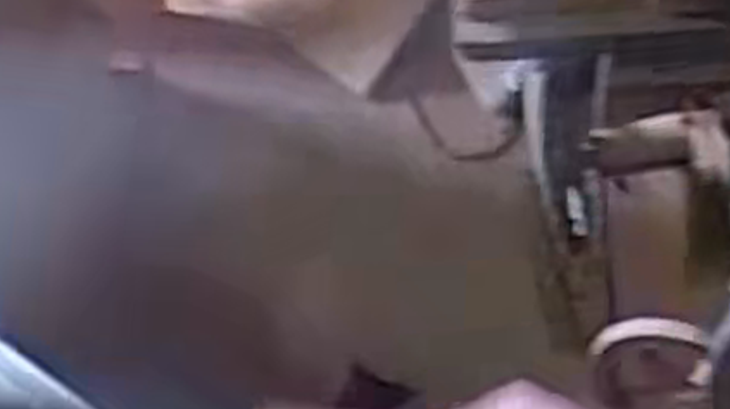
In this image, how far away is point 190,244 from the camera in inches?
69.97

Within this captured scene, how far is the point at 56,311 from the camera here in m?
1.705

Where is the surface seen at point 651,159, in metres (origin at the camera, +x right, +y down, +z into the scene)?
(0.241, -0.038, 1.141)

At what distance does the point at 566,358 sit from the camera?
1.753 metres

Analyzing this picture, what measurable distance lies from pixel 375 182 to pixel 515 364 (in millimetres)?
312

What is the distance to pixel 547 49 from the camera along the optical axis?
3.402 ft

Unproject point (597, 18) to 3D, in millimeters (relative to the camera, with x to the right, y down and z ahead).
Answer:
(174, -140, 1015)

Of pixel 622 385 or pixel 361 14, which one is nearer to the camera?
pixel 622 385

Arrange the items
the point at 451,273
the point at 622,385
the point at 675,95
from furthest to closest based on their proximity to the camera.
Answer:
the point at 451,273 → the point at 622,385 → the point at 675,95

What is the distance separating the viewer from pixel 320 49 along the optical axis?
1981mm

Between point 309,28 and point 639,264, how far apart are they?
24.19 inches

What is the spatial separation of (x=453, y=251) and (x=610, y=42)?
33.96 inches

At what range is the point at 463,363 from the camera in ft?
5.663

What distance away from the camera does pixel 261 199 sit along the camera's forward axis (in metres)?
1.800

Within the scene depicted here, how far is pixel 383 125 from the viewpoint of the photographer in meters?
2.056

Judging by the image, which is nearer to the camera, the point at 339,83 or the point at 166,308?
the point at 166,308

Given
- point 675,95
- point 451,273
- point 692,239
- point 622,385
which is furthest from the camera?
point 451,273

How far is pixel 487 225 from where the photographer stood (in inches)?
74.02

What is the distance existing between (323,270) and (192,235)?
0.181 metres

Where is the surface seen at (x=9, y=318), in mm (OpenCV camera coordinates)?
(-428, 137, 1681)

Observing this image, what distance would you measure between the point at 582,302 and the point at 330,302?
338 millimetres

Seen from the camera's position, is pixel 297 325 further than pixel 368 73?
No

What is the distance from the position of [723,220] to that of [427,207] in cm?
40.8
